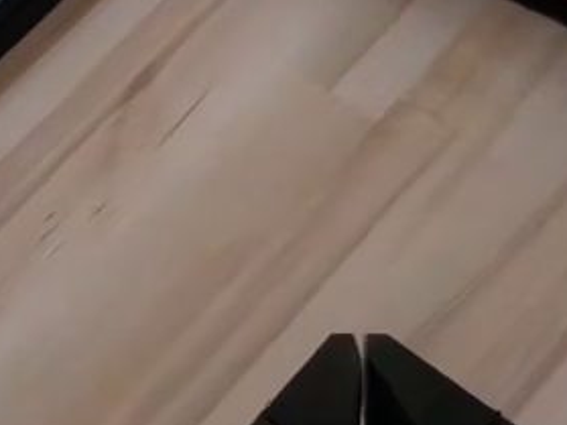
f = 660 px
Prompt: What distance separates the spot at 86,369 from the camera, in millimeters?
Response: approx. 222 millimeters

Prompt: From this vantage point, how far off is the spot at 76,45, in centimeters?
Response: approx. 29.1 centimeters

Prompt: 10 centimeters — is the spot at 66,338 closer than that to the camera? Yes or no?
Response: no

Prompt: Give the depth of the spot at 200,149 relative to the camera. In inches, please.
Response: approx. 9.9 inches

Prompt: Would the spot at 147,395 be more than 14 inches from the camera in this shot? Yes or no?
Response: no

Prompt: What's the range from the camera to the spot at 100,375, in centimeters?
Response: approx. 22.0 centimeters

